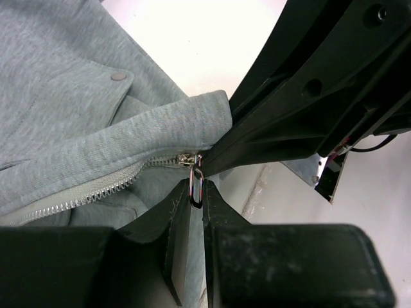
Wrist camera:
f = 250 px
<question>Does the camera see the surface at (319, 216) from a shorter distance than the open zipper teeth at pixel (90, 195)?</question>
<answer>No.</answer>
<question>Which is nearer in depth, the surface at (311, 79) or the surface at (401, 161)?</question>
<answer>Between the surface at (311, 79) and the surface at (401, 161), the lens is nearest to the surface at (311, 79).</answer>
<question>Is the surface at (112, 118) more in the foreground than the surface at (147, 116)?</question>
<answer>No.</answer>
